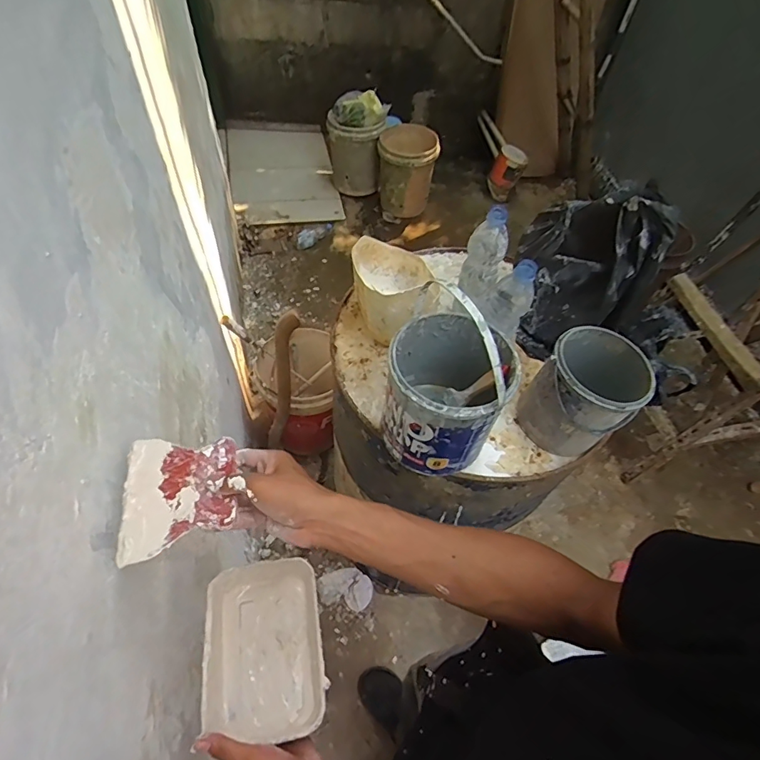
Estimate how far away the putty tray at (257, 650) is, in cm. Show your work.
Edge pixels: (266, 560), (266, 744)
Physical size ≈ 20.5 cm
Apparent size = 744 - 560 = 184 px
Focal length ≈ 470 px
Distance from the camera = focal length · physical size / apparent size = 470 · 20.5 / 184 = 52.4 cm
